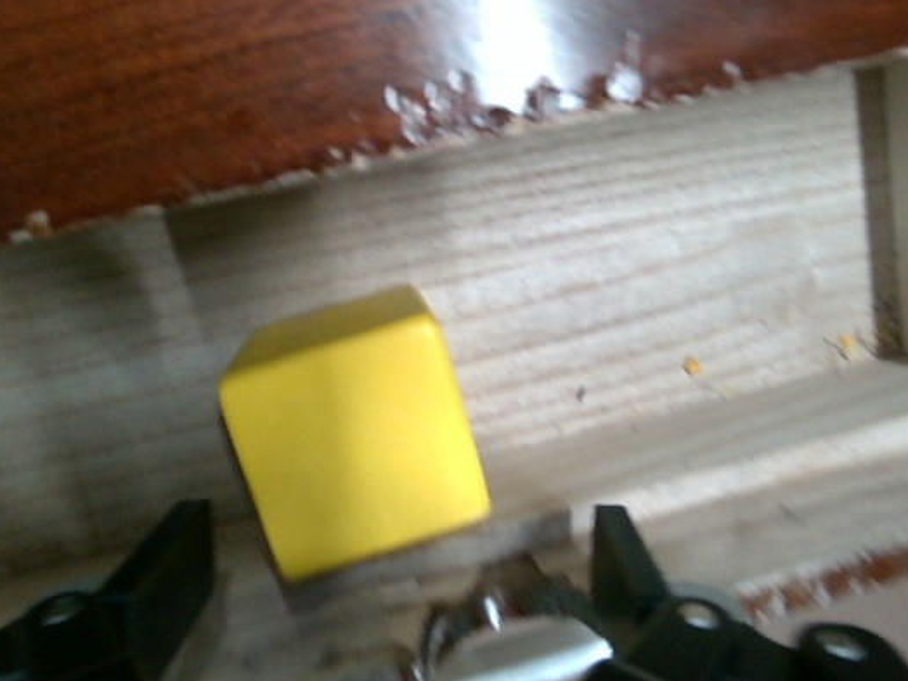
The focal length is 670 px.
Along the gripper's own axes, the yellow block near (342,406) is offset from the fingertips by 1.2 centimetres left, 3.7 centimetres up and 2.5 centimetres back.
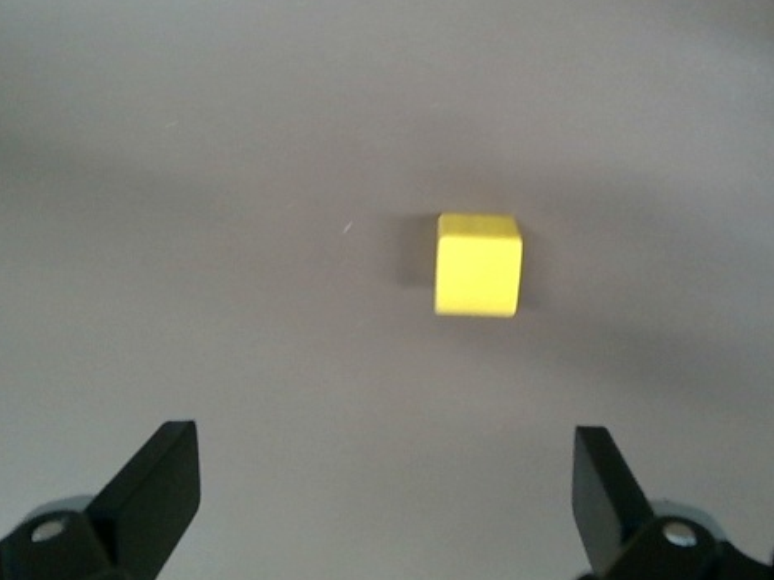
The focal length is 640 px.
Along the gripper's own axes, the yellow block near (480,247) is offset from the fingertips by 4.0 centimetres right, 1.2 centimetres up and 21.7 centimetres forward.
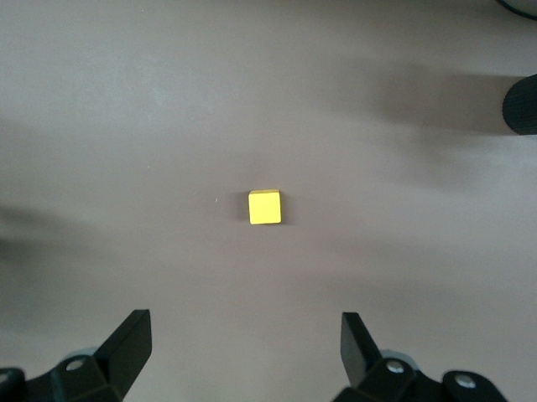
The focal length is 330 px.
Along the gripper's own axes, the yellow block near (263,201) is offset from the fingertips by 0.4 centimetres right, 2.0 centimetres up and 35.8 centimetres forward.
